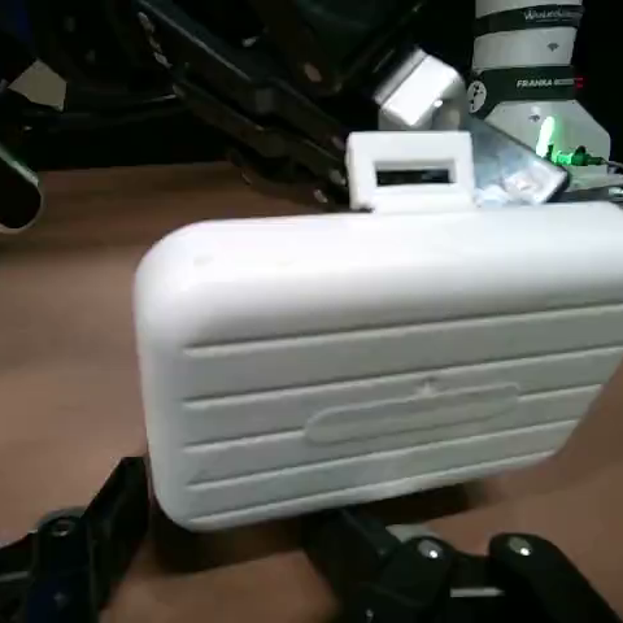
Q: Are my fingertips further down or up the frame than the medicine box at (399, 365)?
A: In the frame, the fingertips appear further down.
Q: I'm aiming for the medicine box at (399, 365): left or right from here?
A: With respect to the fingers, the medicine box at (399, 365) is located on the right.
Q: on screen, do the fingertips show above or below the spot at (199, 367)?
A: The fingertips appear below the spot at (199, 367) in the 2D image.
